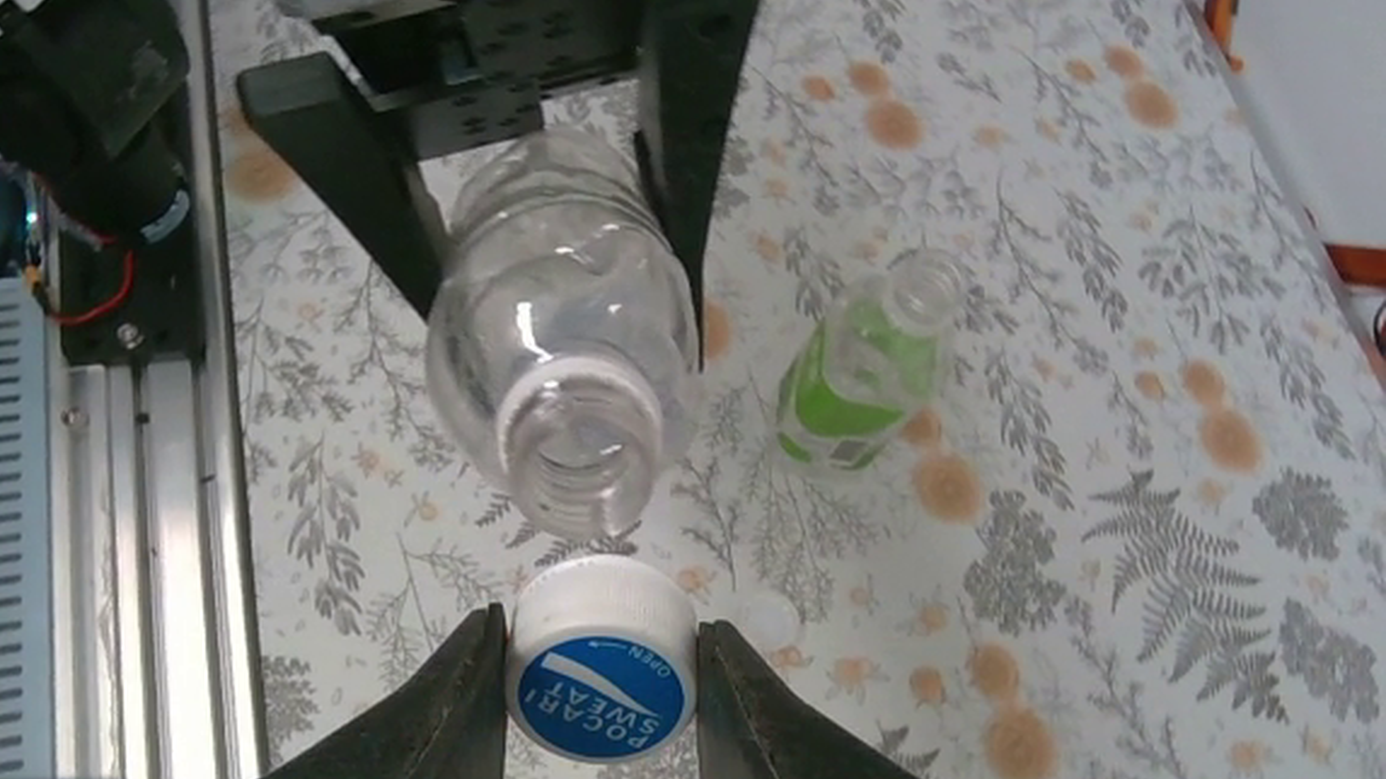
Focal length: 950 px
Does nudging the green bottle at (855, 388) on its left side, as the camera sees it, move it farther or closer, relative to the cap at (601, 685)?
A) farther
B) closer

A

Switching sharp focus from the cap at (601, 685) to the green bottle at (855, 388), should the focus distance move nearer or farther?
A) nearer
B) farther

B

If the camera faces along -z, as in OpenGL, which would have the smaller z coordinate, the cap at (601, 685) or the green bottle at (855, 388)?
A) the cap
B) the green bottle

B

